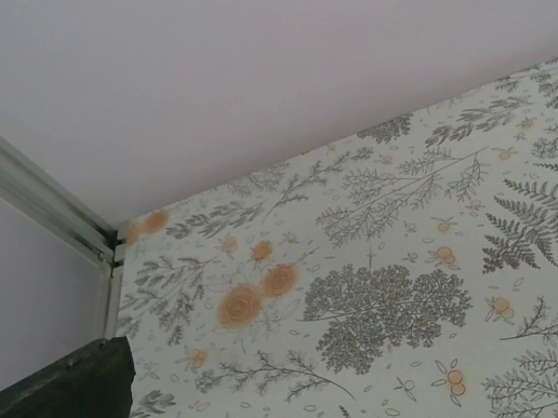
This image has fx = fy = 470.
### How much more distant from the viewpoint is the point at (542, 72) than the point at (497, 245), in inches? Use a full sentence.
The depth gap between the point at (497, 245) and the farther point at (542, 72) is 3.1 in.

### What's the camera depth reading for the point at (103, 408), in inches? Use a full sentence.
The distance from the camera to the point at (103, 408) is 3.6 in.

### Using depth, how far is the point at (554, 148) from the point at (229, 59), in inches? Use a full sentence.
A straight line from the point at (554, 148) to the point at (229, 59) would be 11.6 in long.

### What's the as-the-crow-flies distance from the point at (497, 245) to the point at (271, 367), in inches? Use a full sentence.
The distance from the point at (497, 245) to the point at (271, 367) is 7.8 in.

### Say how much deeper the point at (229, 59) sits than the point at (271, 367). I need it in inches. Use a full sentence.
The range offset of the point at (229, 59) beyond the point at (271, 367) is 2.4 in.

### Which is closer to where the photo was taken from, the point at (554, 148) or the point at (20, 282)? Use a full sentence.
When the point at (554, 148) and the point at (20, 282) are compared by distance to the camera, the closer is the point at (554, 148).

